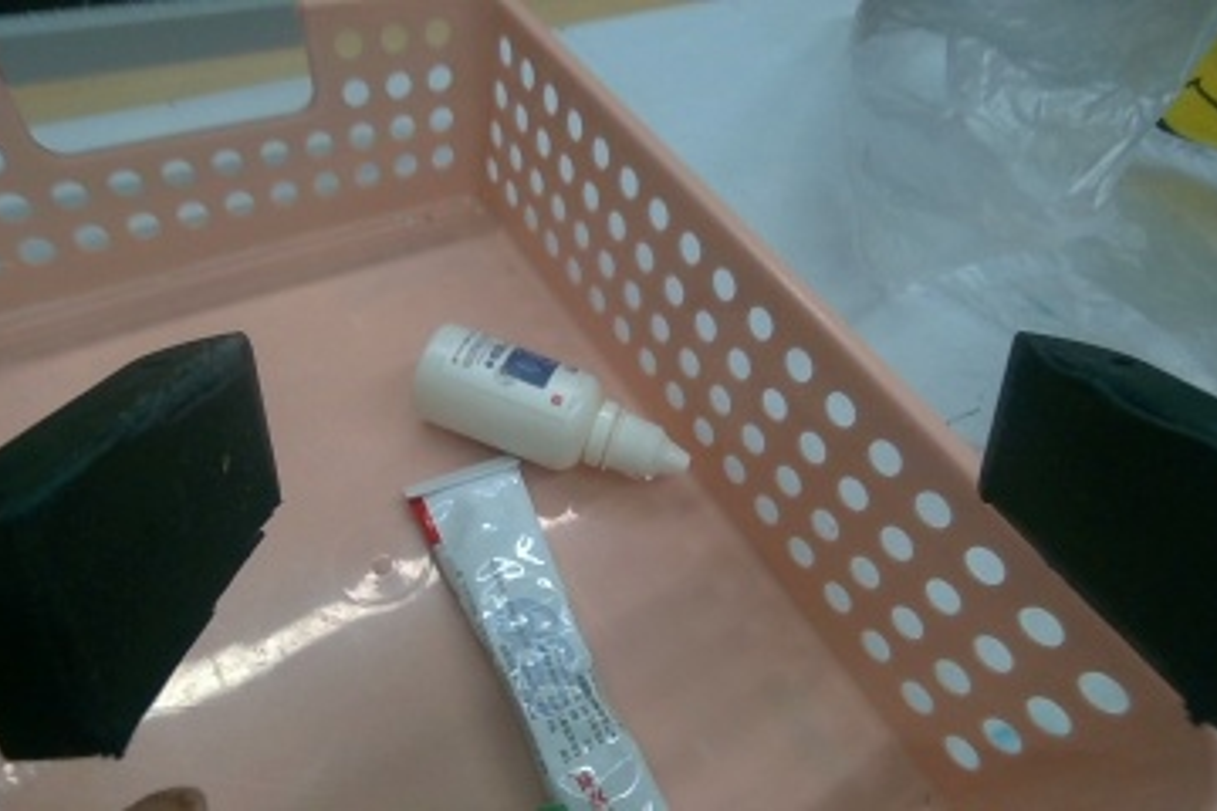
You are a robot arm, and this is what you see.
Question: How far should the jaws open to grab the small white dropper bottle located at (x=525, y=393)? A rough figure will do. Tell me briefly.
Answer: The small white dropper bottle located at (x=525, y=393): about 3cm.

Question: How long is the small white dropper bottle located at (x=525, y=393) physically? A rough figure will do. Tell me briefly.
Answer: Approximately 8cm.

Question: distance the small white dropper bottle located at (x=525, y=393) and the squeezed silver tube located at (x=539, y=650)
A rough figure will do. Tell me briefly.
Answer: That's roughly 7cm.

